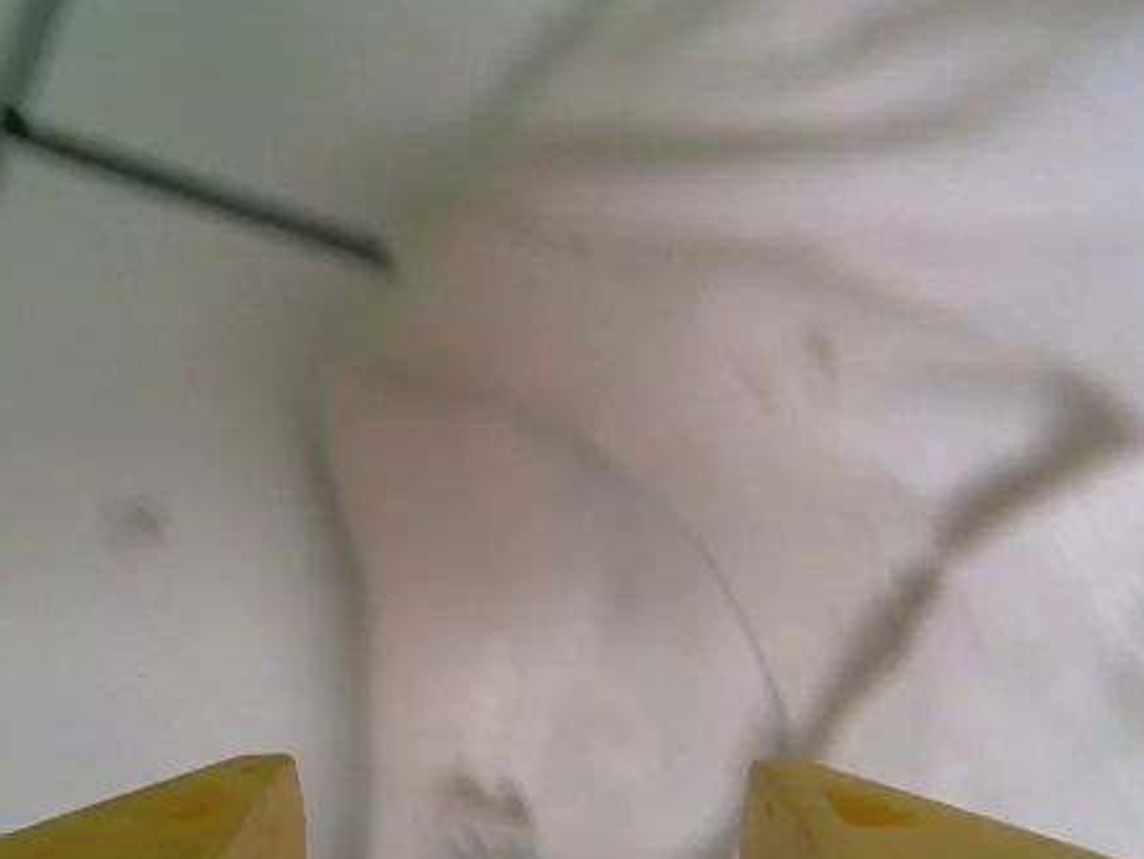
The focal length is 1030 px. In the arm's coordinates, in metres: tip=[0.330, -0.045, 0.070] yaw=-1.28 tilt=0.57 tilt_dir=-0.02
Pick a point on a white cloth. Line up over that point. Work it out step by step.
White cloth: pixel (802, 408)
Spot straight below the gripper: (438, 692)
Offset right in the picture ≈ 0.059 m
Offset up in the picture ≈ 0.044 m
Picture right, in the arm's axes = (cos(yaw), sin(yaw)) = (cos(-1.28), sin(-1.28)) = (0.287, -0.958)
Picture up, in the arm's axes = (-sin(yaw), cos(yaw)) = (0.958, 0.287)
Move = offset right × picture right + offset up × picture up = 0.059 × (0.287, -0.958) + 0.044 × (0.958, 0.287) = (0.059, -0.044) m
Goal = tip + move = (0.330, -0.045) + (0.059, -0.044) = (0.389, -0.089) m
Length of the move = √(0.059² + (-0.044)²) = 0.074 m
Already lined up (within 0.02 m)? 0.074 ≥ 0.02, so no
